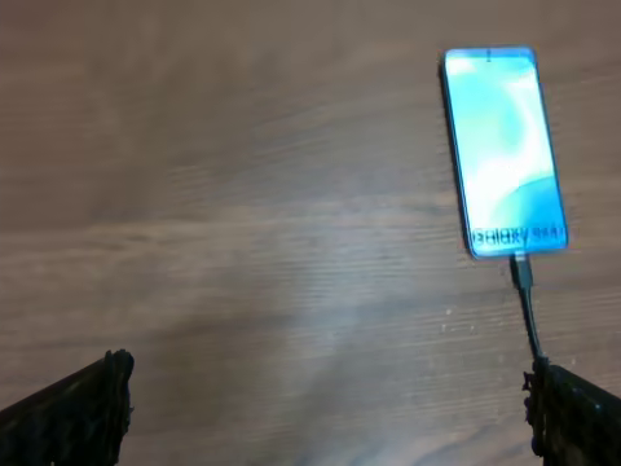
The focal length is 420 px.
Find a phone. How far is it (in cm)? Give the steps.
Location: (501, 136)
Edges: (487, 48), (519, 252)
Size in pixels = √((519 − 487)² + (252 − 48)²) = 206 px
True size ≈ 15.6 cm
Distance from the camera = focal length × true size ÷ size in pixels = 420 × 15.6 ÷ 206 = 31.8 cm
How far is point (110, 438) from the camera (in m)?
0.09
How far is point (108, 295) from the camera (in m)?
0.27
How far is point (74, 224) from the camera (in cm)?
27.3
